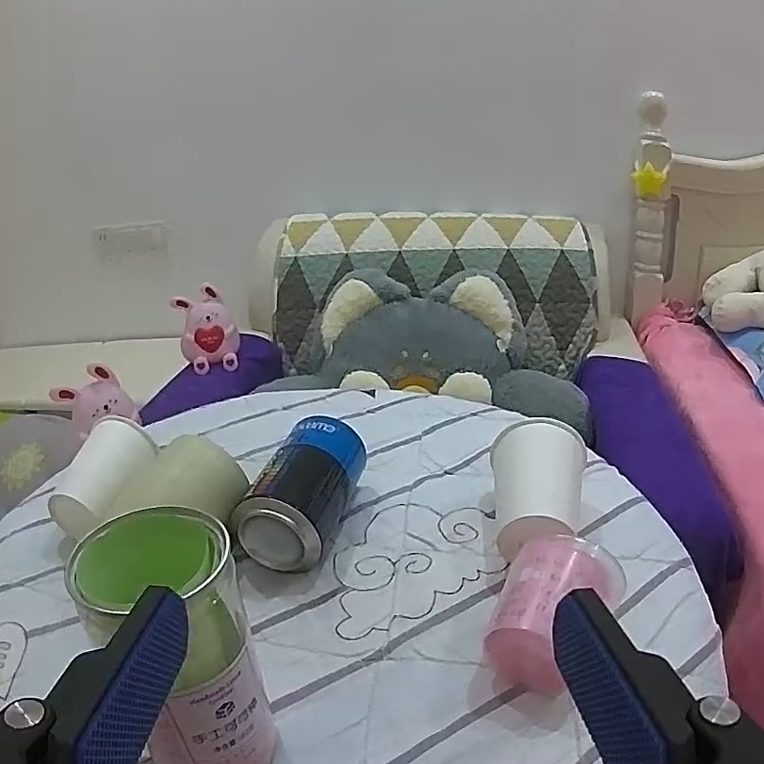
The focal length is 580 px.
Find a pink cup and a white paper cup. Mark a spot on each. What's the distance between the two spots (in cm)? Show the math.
Pink cup: pixel (547, 567), depth ≈ 28.5 cm
White paper cup: pixel (537, 457), depth ≈ 37.2 cm
Gap across the image ≈ 5.8 cm
Depth gap = 37.2 - 28.5 = 8.7 cm
Distance = sqrt(gap across the image^2 + depth gap^2) = sqrt(5.8^2 + 8.7^2) = 10.5 cm
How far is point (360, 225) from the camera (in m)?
1.173
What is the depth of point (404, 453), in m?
0.493
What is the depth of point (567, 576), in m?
0.279
